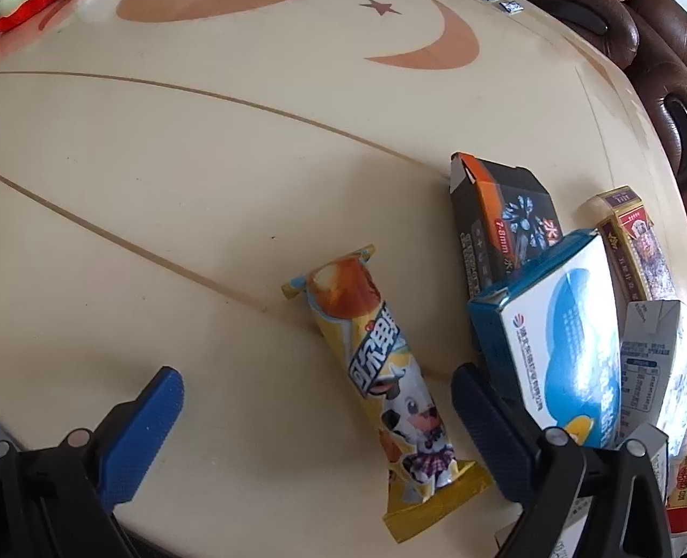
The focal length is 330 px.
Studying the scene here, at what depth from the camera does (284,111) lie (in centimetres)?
16.2

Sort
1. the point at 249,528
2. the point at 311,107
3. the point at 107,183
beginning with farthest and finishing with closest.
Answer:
the point at 311,107 > the point at 107,183 > the point at 249,528

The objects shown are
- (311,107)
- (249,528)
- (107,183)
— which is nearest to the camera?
(249,528)

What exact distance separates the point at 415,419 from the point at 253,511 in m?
0.07

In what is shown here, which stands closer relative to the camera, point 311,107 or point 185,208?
point 185,208

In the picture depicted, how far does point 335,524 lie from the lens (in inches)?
4.12

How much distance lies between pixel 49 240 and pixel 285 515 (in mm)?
170

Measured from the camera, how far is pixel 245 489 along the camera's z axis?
0.10 m

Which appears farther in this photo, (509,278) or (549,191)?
(549,191)

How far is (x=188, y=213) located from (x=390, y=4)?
0.28 meters

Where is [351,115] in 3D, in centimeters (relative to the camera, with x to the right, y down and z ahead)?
(0.6, -9.1, 16.9)

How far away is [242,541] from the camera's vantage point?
9.6 centimetres

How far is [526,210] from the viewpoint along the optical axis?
13.3 centimetres

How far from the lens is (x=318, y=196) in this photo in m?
0.15

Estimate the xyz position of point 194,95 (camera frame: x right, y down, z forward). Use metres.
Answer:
(-0.085, -0.108, 0.158)

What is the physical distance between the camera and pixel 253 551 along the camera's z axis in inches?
3.74

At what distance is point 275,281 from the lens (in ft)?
0.43

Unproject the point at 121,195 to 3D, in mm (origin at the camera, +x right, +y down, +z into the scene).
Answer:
(-108, -41, 132)

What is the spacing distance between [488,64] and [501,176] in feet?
0.56

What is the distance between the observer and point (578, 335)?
0.308 feet

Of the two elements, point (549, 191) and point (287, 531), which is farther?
point (549, 191)

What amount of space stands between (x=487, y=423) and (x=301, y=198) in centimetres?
11.8

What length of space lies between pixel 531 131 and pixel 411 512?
24.5cm
